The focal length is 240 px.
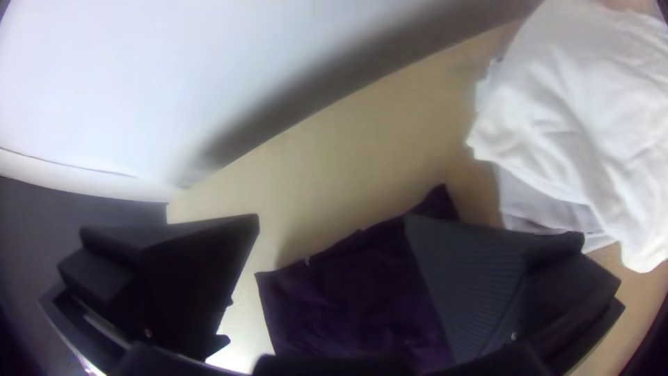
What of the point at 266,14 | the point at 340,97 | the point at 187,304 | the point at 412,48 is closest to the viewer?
the point at 187,304

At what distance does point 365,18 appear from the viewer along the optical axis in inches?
15.64

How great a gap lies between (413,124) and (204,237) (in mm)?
264

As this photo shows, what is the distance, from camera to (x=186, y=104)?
0.51 metres

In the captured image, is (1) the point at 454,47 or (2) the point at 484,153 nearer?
(2) the point at 484,153

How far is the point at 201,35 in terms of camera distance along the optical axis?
0.34 meters

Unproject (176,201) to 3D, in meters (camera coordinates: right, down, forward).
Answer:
(-0.488, 0.129, 0.613)

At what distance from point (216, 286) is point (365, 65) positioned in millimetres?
559

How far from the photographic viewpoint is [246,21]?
13.63 inches

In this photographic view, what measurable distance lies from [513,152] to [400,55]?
44.8cm

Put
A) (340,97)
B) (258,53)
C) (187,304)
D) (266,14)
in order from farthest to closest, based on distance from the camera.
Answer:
(340,97) → (258,53) → (266,14) → (187,304)

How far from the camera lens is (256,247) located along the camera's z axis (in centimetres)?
38.8

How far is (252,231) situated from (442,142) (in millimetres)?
233

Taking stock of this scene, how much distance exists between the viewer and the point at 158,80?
0.40m

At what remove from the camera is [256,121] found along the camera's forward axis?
687mm

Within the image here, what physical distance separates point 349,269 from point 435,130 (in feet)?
0.61

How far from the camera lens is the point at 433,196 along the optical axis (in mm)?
226

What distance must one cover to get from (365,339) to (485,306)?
209 mm

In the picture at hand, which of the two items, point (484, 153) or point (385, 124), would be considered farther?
point (385, 124)

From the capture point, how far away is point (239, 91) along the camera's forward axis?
0.53 metres

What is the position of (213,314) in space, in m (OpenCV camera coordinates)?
(-0.041, 0.053, 0.061)

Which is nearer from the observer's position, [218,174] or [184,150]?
[218,174]

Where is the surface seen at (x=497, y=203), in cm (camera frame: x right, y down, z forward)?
(17.6, 4.8, 21.2)
